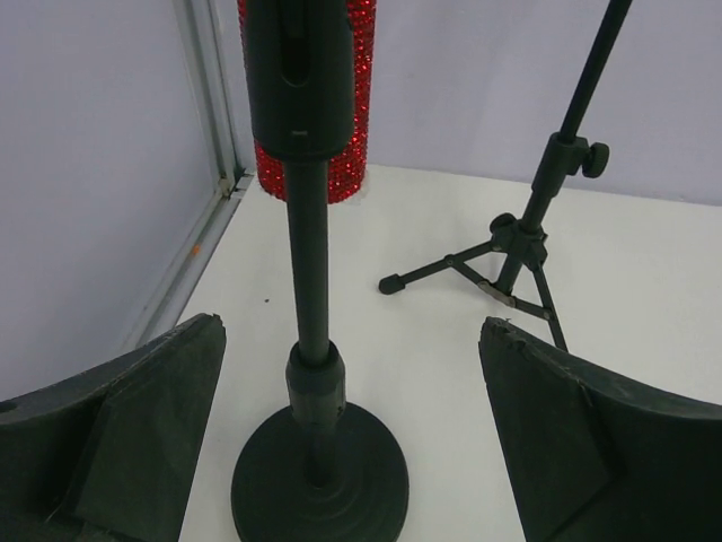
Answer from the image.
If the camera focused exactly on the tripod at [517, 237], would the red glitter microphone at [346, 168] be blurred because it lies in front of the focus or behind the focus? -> in front of the focus
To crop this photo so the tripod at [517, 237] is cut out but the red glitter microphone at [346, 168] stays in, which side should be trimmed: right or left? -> right
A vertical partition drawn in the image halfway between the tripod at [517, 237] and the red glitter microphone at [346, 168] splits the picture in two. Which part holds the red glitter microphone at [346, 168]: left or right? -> left
